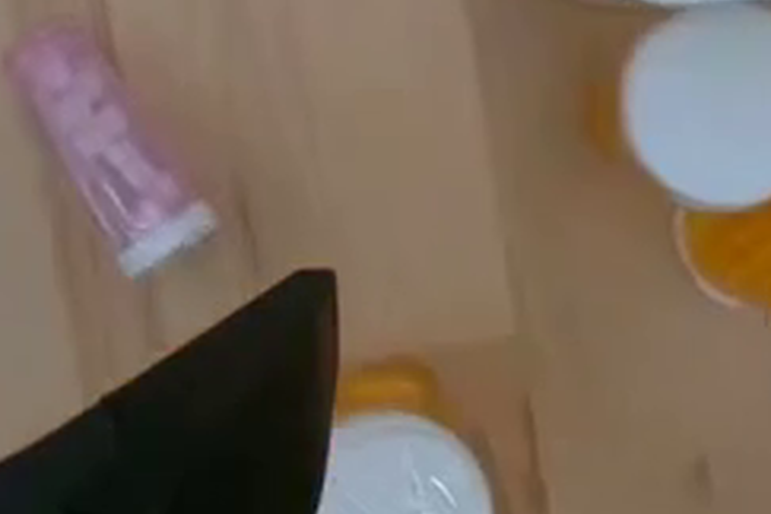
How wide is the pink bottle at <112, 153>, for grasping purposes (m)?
~0.021 m
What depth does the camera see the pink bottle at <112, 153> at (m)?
~0.256 m
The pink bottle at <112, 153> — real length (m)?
~0.066 m
